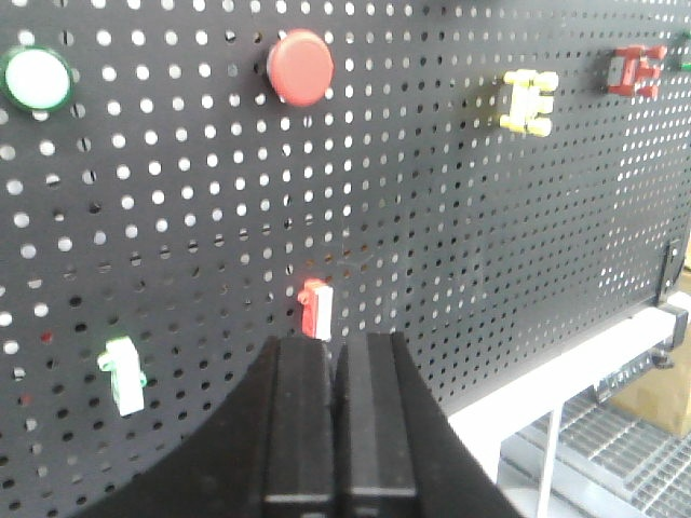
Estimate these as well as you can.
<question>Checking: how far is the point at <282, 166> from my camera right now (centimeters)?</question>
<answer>32 cm</answer>
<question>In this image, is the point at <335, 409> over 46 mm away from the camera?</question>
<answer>yes</answer>
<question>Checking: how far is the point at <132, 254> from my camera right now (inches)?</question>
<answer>11 in</answer>
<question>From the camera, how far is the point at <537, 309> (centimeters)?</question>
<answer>54 cm</answer>
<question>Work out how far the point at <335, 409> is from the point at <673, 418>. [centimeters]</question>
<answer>162 cm</answer>
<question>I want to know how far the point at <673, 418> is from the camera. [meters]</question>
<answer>1.38 m</answer>
